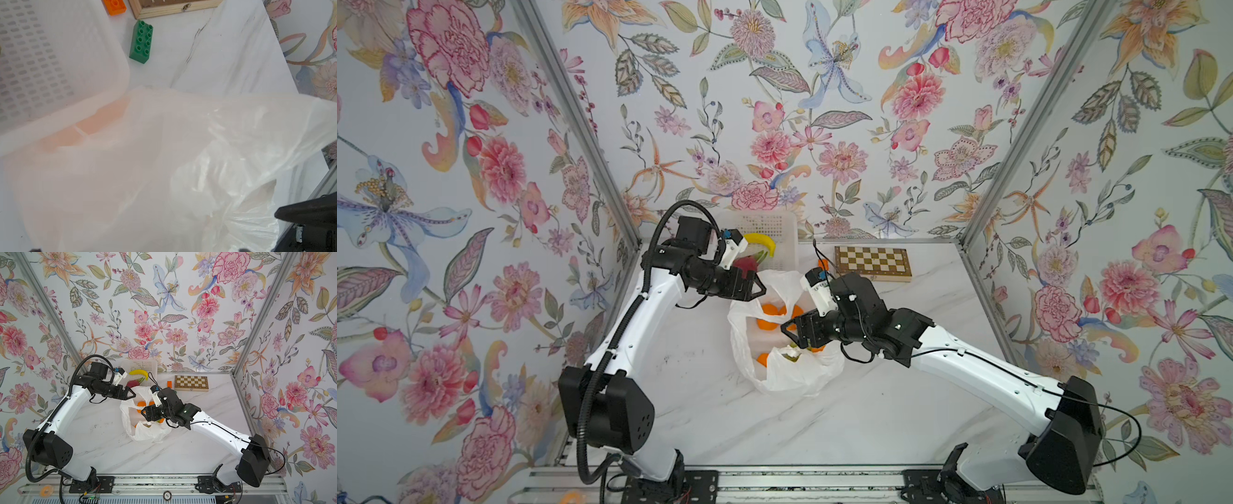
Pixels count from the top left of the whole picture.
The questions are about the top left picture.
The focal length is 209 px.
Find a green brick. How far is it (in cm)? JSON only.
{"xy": [141, 42], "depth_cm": 36.8}
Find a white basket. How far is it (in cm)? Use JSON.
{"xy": [51, 59], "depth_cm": 31.2}
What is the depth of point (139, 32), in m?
0.369
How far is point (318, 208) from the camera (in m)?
0.162
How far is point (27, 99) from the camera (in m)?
0.291
